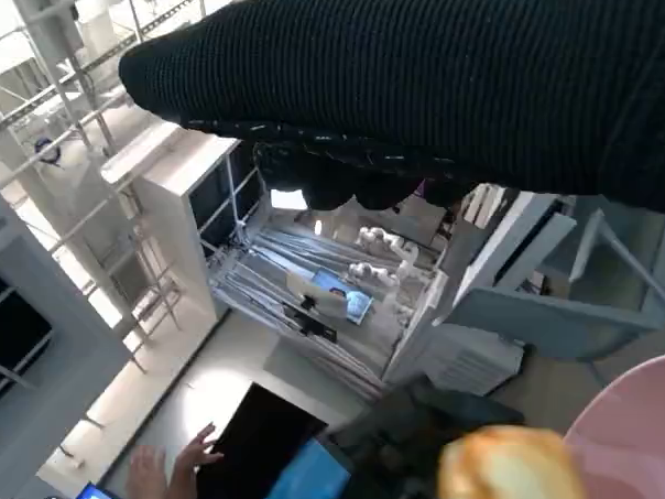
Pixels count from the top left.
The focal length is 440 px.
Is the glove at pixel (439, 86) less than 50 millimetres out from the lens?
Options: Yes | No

No

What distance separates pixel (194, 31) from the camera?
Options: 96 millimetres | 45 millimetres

96 millimetres

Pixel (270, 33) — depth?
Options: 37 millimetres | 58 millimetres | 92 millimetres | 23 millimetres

92 millimetres

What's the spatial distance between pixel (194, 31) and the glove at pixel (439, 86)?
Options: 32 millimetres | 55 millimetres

55 millimetres

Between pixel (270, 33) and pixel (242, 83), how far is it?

12 millimetres

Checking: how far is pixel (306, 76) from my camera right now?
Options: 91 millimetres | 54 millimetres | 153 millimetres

91 millimetres

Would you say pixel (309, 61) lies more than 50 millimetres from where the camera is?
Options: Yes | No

Yes

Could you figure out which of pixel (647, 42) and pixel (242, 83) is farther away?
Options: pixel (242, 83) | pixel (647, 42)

pixel (242, 83)

